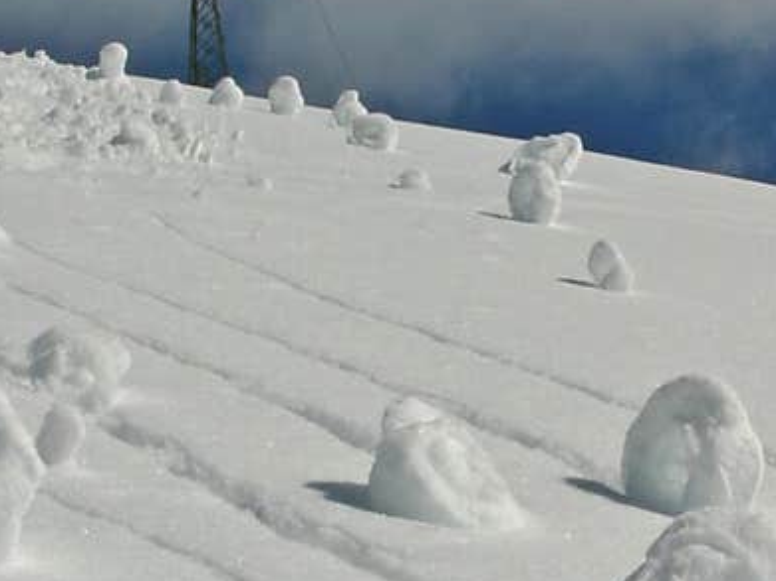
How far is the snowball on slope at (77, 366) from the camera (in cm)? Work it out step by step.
Endpoints: (26, 349), (125, 389)
True span ≈ 27.9 cm
Apparent span = √((125 − 26)² + (389 − 349)²) = 107 px
Focal length ≈ 1880 px
Depth = focal length × true span ÷ apparent span = 1880 × 27.9 ÷ 107 = 490.2 cm
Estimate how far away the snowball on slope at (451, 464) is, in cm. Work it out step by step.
Endpoints: (367, 500), (517, 500)
True span ≈ 33.2 cm
Apparent span = 517 − 367 = 150 px
Depth = focal length × true span ÷ apparent span = 1880 × 33.2 ÷ 150 = 416.1 cm
